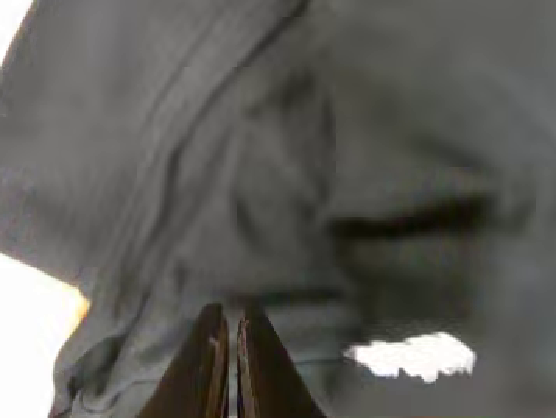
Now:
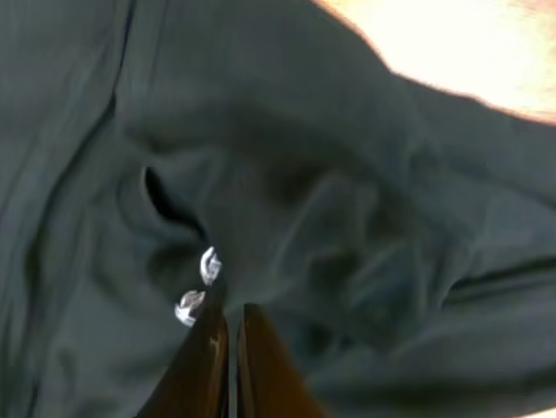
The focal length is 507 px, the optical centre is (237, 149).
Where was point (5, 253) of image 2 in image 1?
[148, 149]
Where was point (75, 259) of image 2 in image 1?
[215, 172]
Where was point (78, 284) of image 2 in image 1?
[212, 199]
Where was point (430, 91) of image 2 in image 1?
out of view
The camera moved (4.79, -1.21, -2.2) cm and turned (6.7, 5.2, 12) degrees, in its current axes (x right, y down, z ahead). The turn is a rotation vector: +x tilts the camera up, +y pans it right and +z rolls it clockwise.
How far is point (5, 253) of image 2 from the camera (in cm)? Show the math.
Same point in image 1: (148, 149)
Lens distortion: small
With the camera's turn undone = (148, 149) rotated by (-6.7, -5.2, -12) degrees = (107, 233)
Shift in x = 107 - 5 = 102 px
Pixels from centre = 107 - 237 = -130 px
Depth = (focal length * move right - pixels from centre * move ahead) / shift = (507 * 4.79 - (-130) * (-2.2)) / 102 = (2428.53 - 286) / 102 = 2142.53 / 102 = 21.0 cm
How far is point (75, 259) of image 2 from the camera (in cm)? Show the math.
Same point in image 1: (215, 172)
Lens distortion: small
With the camera's turn undone = (215, 172) rotated by (-6.7, -5.2, -12) degrees = (180, 241)
Shift in x = 180 - 75 = 105 px
Pixels from centre = 180 - 237 = -57 px
Depth = (focal length * move right - pixels from centre * move ahead) / shift = (507 * 4.79 - (-57) * (-2.2)) / 105 = (2428.53 - 125.4) / 105 = 2303.13 / 105 = 21.9 cm
